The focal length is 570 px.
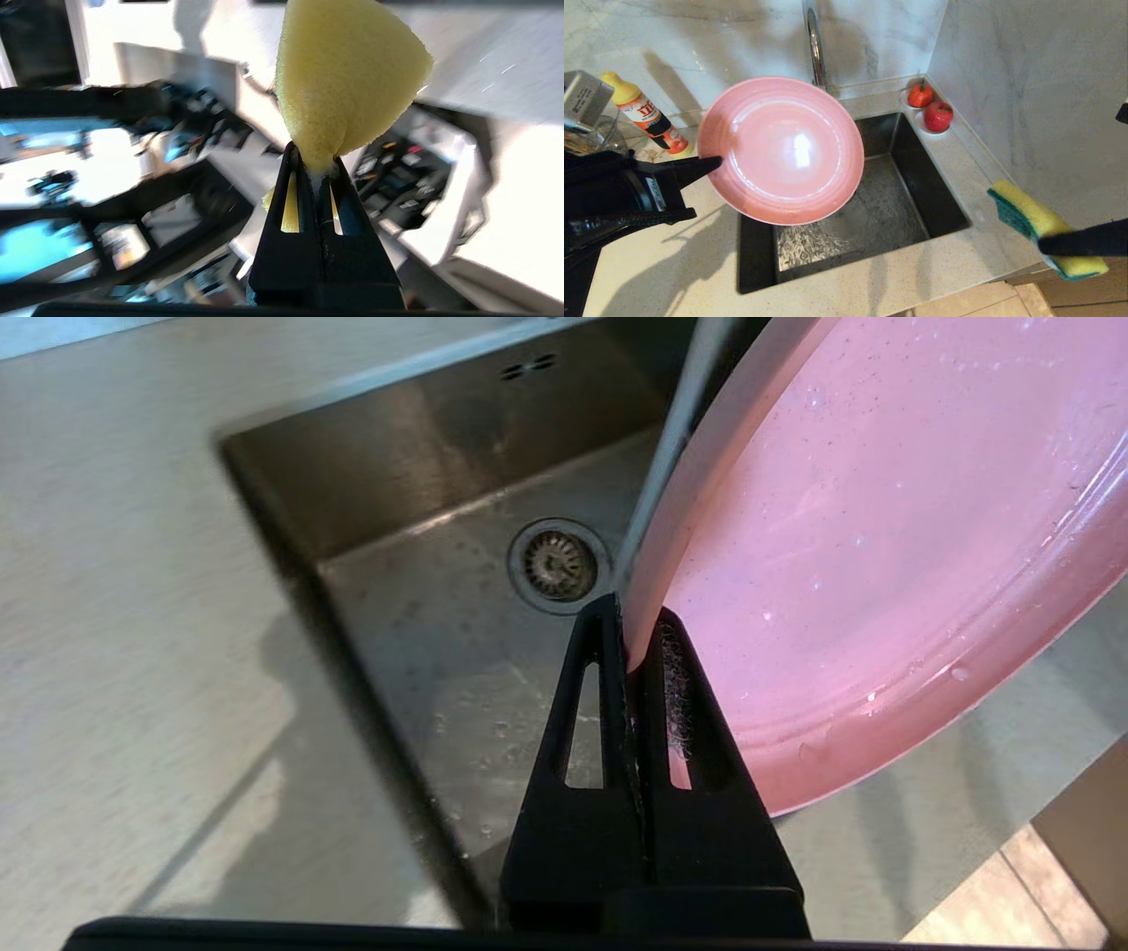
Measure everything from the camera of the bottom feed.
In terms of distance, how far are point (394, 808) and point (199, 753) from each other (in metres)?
0.108

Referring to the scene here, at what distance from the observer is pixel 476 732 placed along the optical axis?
1.736 feet

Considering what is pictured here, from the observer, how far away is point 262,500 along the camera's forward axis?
16.97 inches

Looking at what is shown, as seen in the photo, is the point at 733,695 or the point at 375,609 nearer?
the point at 733,695

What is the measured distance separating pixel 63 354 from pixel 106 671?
0.236 m

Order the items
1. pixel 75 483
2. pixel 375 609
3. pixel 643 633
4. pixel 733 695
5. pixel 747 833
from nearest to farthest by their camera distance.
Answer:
pixel 747 833, pixel 643 633, pixel 733 695, pixel 75 483, pixel 375 609

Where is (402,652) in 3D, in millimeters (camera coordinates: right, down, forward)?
(-157, 11, 540)

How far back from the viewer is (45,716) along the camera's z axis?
29.5cm

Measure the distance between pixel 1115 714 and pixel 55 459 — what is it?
2.584 feet

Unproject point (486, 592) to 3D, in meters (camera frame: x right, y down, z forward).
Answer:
(-0.081, -0.049, 0.579)

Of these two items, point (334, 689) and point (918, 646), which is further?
point (334, 689)

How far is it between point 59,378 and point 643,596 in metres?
0.470

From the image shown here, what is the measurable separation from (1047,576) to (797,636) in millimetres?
99

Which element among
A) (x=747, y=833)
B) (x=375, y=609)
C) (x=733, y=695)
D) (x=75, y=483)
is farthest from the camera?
(x=375, y=609)

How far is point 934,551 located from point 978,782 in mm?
322

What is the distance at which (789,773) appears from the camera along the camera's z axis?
185 mm

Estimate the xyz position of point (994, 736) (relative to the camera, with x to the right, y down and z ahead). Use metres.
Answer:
(0.328, 0.073, 0.433)

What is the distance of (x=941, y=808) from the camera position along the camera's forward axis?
1.304 ft

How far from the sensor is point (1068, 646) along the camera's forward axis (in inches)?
19.27

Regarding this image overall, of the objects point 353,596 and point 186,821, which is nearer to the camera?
point 186,821

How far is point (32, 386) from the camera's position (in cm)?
36.7

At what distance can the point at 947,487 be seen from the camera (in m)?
0.165

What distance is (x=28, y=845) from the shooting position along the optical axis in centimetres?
27.3
